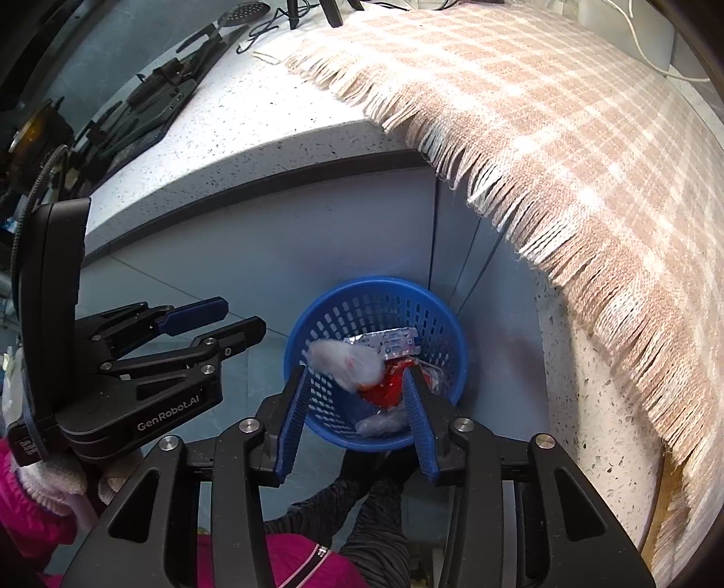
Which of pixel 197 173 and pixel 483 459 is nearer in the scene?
pixel 483 459

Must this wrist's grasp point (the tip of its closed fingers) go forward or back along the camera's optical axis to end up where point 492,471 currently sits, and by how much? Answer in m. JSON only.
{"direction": "back", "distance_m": 0.074}

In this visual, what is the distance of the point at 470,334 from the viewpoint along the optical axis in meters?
0.39

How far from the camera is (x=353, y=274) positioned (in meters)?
0.41

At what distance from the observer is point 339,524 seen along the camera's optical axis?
50.8cm

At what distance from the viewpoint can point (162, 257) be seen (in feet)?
0.99

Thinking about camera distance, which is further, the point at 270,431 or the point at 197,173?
the point at 197,173

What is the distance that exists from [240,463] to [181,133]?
274 mm

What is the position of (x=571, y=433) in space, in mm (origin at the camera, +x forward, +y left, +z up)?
(77, -86, -53)

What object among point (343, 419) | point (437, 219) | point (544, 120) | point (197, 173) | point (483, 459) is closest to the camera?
point (483, 459)

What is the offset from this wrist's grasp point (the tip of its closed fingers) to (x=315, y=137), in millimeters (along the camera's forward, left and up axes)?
(19, 27, 137)

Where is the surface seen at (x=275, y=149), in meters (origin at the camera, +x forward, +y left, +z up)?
(0.154, 0.053, 0.097)

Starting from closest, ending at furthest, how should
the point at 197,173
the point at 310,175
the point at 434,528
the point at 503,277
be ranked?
the point at 197,173 < the point at 310,175 < the point at 503,277 < the point at 434,528

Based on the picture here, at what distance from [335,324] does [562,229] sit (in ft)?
1.35

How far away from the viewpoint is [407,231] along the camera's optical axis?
302 mm

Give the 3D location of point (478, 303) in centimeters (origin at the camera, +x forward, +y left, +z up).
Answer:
(33.5, -15.6, -0.4)

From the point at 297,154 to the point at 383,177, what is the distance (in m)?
0.08

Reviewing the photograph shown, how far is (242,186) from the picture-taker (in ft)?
0.67

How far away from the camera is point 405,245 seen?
13.19 inches

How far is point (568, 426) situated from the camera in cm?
8.1

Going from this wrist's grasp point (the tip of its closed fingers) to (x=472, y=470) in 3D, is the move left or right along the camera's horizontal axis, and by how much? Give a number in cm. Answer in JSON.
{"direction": "right", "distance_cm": 2.8}

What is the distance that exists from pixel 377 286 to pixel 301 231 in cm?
17.6

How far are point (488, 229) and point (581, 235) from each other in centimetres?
19.2

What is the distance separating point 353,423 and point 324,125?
520 mm

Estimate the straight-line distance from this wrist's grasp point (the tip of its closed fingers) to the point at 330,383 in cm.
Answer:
42.2

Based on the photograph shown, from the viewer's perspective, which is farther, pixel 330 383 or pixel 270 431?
pixel 330 383

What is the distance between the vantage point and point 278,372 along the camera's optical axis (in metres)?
0.98
